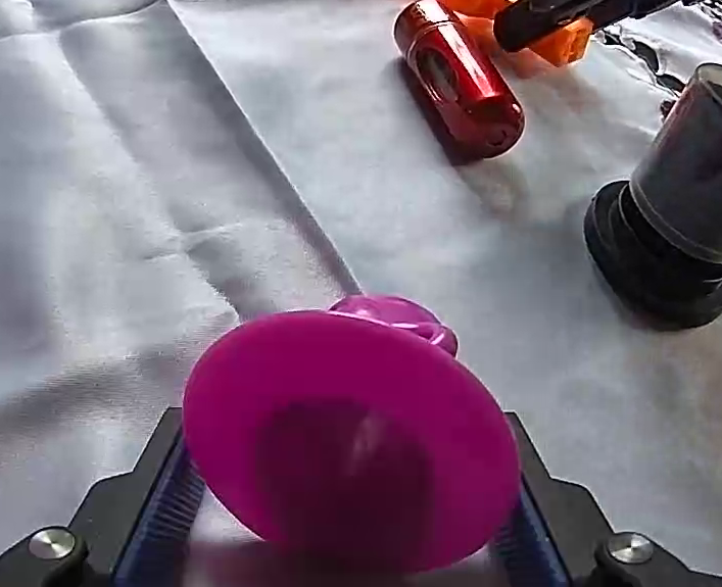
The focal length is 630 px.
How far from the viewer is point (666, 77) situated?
28.4 cm

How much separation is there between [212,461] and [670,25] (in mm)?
372

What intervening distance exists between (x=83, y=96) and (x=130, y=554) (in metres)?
0.152

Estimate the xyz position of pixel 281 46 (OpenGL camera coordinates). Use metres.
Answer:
(-0.029, 0.090, -0.217)

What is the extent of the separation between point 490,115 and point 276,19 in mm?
98

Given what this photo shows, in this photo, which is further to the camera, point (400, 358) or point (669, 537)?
point (669, 537)

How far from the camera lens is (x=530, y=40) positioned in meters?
0.237

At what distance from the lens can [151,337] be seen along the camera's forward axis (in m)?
0.135

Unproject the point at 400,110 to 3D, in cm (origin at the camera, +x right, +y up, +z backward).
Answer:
(1.4, 6.2, -20.9)

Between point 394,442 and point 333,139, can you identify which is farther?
point 333,139

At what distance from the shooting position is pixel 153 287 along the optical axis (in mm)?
143

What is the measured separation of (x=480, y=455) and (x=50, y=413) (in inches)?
3.39

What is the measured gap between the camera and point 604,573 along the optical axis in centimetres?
7.3

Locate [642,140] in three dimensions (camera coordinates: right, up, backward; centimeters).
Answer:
(11.7, 6.2, -23.7)

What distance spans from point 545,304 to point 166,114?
0.125 m

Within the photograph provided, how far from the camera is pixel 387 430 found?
0.092 m

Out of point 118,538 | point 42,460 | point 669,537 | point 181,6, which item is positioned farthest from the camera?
point 181,6

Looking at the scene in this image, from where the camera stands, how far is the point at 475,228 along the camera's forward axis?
7.14 inches

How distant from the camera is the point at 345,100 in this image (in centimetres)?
20.6

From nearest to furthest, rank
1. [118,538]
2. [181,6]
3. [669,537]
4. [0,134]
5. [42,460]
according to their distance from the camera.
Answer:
[118,538]
[42,460]
[669,537]
[0,134]
[181,6]

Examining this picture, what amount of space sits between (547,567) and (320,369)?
0.141 ft

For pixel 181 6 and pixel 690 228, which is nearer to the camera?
pixel 690 228

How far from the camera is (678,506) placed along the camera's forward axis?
13.7 cm
